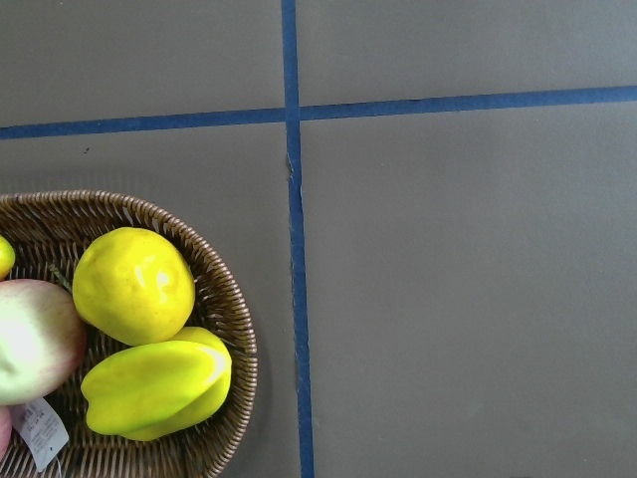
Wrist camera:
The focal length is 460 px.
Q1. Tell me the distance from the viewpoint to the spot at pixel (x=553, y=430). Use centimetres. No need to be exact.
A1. Around 33 centimetres.

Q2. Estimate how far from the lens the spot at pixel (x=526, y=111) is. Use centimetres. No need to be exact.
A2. I'd say 32 centimetres.

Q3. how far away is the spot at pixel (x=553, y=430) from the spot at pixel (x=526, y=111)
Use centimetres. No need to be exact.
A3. Best guess: 23 centimetres.

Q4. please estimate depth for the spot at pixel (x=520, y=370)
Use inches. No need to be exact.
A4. Estimated at 13 inches.

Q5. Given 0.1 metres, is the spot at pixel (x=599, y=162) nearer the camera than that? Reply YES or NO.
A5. NO

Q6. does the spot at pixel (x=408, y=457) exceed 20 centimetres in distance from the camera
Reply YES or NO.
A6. YES

